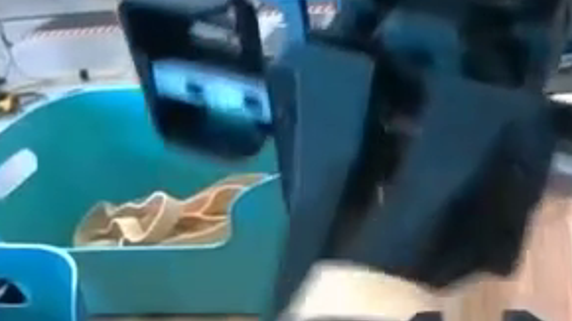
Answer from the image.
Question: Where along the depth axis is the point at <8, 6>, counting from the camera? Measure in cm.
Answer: The depth is 552.6 cm.

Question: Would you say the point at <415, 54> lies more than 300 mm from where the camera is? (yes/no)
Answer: No

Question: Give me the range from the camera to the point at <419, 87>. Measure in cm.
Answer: About 17.1 cm from the camera.

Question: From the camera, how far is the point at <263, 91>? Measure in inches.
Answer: It's roughly 7.8 in from the lens.

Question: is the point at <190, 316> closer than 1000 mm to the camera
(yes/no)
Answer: Yes

